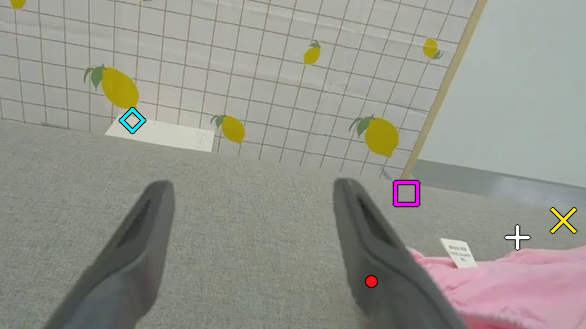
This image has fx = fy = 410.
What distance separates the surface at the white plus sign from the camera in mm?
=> 393 millimetres
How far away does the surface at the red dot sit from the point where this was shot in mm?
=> 84 millimetres
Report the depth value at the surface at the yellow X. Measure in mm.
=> 453 millimetres
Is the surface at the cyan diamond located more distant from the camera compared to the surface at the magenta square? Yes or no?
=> yes
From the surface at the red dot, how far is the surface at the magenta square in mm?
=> 356 millimetres
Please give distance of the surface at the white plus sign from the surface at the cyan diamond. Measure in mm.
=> 745 millimetres
